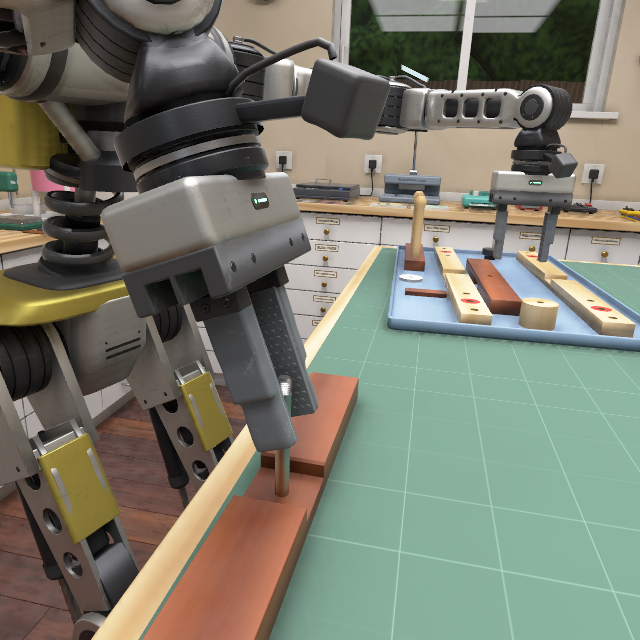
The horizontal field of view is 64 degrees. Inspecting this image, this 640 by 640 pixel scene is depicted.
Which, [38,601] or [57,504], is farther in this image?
[38,601]

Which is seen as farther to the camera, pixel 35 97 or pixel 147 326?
pixel 147 326

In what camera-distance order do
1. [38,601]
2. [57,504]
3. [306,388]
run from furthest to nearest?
[38,601] > [57,504] > [306,388]

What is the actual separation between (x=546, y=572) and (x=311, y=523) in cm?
12.1

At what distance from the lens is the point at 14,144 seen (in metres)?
0.59

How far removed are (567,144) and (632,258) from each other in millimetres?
673

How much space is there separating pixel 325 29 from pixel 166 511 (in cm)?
210.1

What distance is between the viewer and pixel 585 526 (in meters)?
0.29

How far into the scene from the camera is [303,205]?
2.02m

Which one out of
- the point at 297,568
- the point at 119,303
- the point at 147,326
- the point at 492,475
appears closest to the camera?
the point at 297,568

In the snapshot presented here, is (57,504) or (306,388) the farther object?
(57,504)

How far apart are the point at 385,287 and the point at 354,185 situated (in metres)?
1.55

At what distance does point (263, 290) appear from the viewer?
275mm

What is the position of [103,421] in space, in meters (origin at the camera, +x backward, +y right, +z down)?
(-2.071, -0.874, 0.410)

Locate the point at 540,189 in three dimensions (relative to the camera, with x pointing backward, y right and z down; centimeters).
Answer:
(-75.0, 32.2, -19.1)

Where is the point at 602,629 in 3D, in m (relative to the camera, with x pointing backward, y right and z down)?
(-0.225, 0.124, 0.136)

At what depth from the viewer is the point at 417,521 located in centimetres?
28.7

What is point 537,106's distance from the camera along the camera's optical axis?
0.71 m

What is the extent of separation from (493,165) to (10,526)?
229.2cm

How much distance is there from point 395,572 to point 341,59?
249.5 cm

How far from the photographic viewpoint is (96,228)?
2.173 feet

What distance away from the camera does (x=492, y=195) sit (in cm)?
78.4

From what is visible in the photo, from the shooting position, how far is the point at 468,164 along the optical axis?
2.36m
